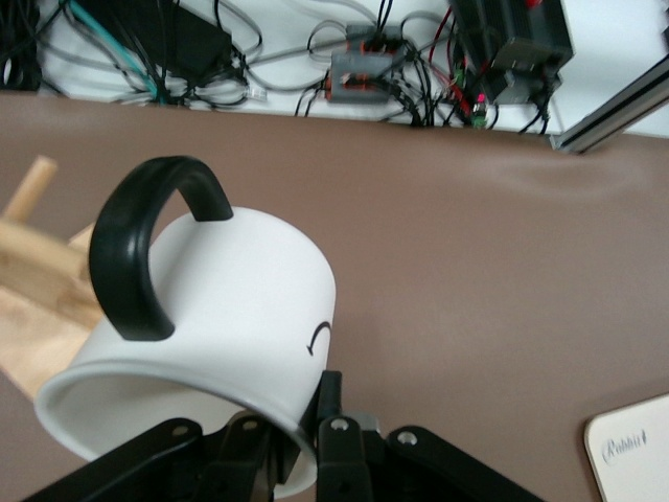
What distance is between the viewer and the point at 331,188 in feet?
1.773

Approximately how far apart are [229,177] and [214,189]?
0.386 meters

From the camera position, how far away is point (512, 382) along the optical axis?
1.747 feet

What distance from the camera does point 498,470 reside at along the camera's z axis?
1.604 feet

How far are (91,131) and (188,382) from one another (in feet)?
1.556

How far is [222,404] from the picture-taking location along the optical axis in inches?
7.08

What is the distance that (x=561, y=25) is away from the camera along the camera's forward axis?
2.042 ft

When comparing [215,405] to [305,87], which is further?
[305,87]

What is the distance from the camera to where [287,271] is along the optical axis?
14.5 cm

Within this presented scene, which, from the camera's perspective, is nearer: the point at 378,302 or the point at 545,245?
the point at 378,302

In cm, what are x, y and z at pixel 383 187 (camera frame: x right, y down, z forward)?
(6.3, -9.4, 56.4)

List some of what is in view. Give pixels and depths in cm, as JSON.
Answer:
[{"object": "cup", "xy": [231, 303], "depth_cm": 12.5}]

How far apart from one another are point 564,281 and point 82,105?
695 millimetres

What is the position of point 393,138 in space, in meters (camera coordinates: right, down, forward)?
(0.082, -0.172, 0.594)

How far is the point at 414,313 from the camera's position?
1.710 feet

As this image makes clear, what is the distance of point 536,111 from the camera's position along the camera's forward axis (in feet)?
2.346

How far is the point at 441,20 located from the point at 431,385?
627 mm

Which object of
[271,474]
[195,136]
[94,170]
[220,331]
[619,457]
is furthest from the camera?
[619,457]
